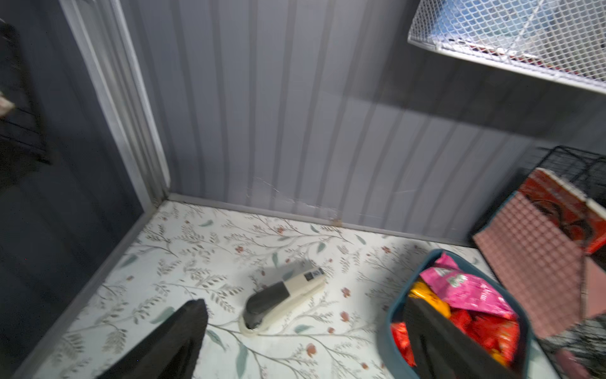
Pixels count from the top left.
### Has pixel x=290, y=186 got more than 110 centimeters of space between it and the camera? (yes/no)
no

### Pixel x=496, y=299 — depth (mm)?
Approximately 323 millimeters.

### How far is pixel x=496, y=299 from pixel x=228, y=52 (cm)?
I get 55.9 centimeters.

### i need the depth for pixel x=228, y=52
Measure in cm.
Estimated at 35.3 centimeters.

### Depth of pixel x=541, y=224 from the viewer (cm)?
39.5 centimeters, roughly.

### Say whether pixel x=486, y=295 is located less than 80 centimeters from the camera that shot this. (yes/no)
yes

